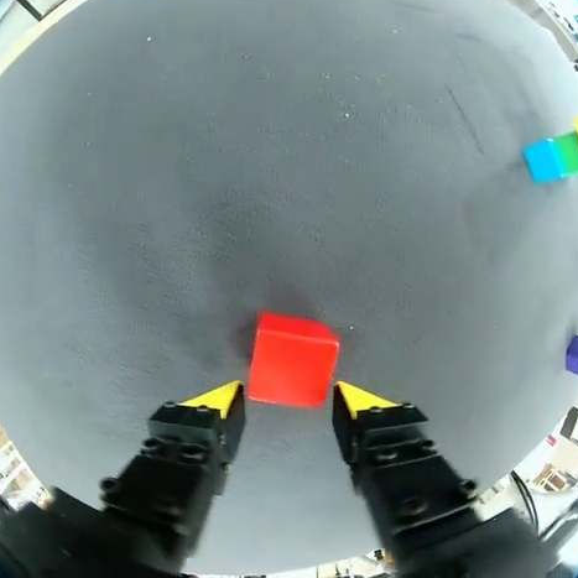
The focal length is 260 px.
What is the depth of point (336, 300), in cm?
11.8
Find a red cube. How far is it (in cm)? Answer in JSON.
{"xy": [296, 349], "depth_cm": 9.1}
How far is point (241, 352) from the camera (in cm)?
11.7
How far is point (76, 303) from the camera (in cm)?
10.6
